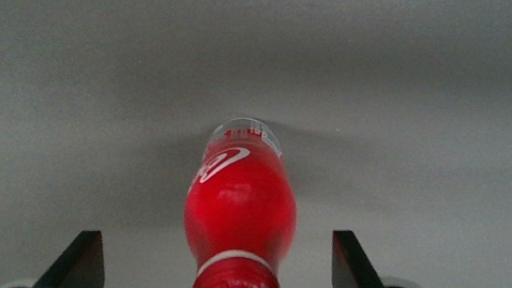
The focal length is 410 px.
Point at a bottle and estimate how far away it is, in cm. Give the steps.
Position in the image: (239, 218)
Edges: (186, 237), (291, 237)
Size in pixels = 291 - 186 = 105 px
Actual size ≈ 4.3 cm
Distance = focal length × actual size / size in pixels = 410 × 4.3 / 105 = 16.8 cm
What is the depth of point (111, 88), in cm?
28.8
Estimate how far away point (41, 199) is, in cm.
30.0
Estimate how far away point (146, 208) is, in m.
0.300
